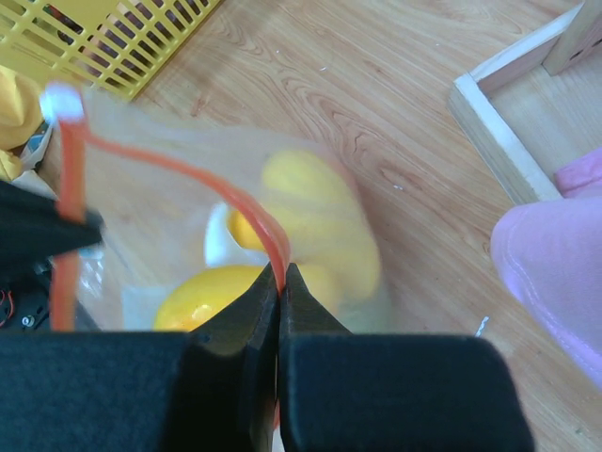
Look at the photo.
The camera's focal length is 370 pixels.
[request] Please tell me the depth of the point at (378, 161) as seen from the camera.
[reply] Close to 38.6 cm.
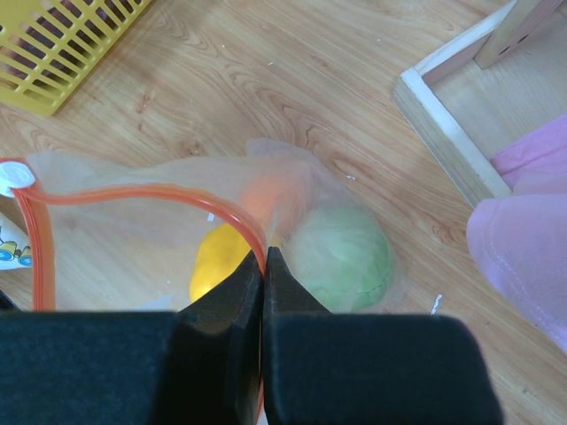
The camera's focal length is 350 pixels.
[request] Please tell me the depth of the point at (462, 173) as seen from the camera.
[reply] Close to 32.7 cm.
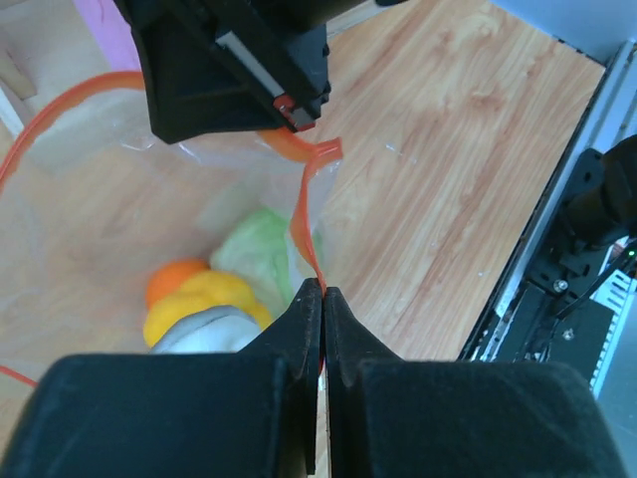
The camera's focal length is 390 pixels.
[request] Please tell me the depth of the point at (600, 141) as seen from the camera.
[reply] Close to 48.8 cm.
